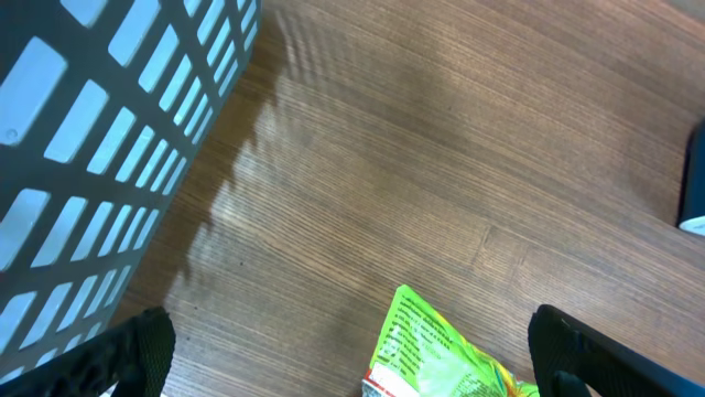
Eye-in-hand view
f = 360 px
1. What's the straight-line gap from fingertip to the green packet at column 426, row 363?
(1) 59 mm (2) 104 mm (3) 183 mm (4) 34 mm
(3) 183 mm
